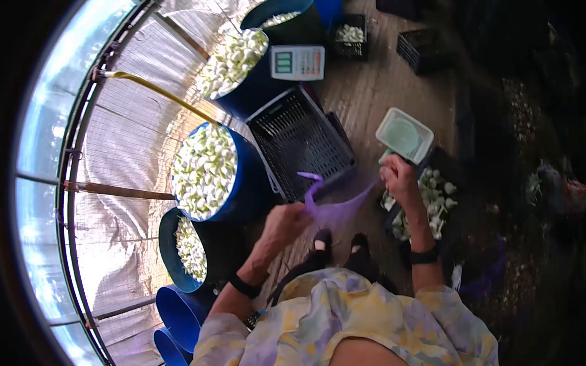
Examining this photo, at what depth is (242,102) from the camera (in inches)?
48.34

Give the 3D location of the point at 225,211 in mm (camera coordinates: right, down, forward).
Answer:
(-360, 145, 981)

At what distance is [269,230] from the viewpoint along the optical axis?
1.181 feet

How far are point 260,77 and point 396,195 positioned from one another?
978mm

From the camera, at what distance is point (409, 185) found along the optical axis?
1.062ft

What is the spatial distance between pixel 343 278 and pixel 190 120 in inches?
124.41

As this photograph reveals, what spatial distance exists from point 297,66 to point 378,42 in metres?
1.174

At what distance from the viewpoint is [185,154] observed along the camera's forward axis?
1.108m

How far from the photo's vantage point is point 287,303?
25.9 centimetres

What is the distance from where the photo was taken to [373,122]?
120.6cm

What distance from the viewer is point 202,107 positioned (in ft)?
8.509

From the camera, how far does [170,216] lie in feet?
4.324

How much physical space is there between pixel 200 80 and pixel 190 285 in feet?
4.862

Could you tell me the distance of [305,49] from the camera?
648 millimetres

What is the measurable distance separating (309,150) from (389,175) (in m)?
0.594

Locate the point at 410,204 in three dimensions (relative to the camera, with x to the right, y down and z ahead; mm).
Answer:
(224, 39, 323)

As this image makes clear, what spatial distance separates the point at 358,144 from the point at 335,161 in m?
0.414

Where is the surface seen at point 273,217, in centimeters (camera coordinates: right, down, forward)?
(-3.7, 6.6, 37.2)
